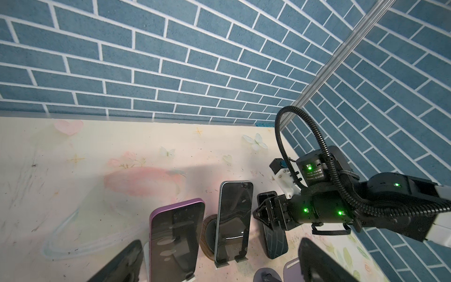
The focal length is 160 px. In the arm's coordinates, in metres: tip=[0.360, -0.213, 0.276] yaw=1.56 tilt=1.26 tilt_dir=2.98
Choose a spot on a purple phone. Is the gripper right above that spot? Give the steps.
Purple phone: at (176, 219)
Where the gripper would land: below the image
Offset right in the image: about -0.012 m
Offset up in the image: about 0.049 m
Image right, in the arm's axes = (cos(yaw), sin(yaw)) = (cos(1.56), sin(1.56)) = (0.011, 1.000)
Image up, in the arm's axes = (-sin(yaw), cos(yaw)) = (-1.000, 0.011)
Move = offset right * image right + offset up * image up = -0.012 * (0.011, 1.000) + 0.049 * (-1.000, 0.011) = (-0.049, -0.011) m
Goal = tip + move = (0.360, -0.213) + (-0.049, -0.011) = (0.311, -0.224) m
Distance to move = sqrt((-0.049)^2 + (-0.011)^2) = 0.050 m
Lined up (within 0.02 m)? 0.050 >= 0.02, so no
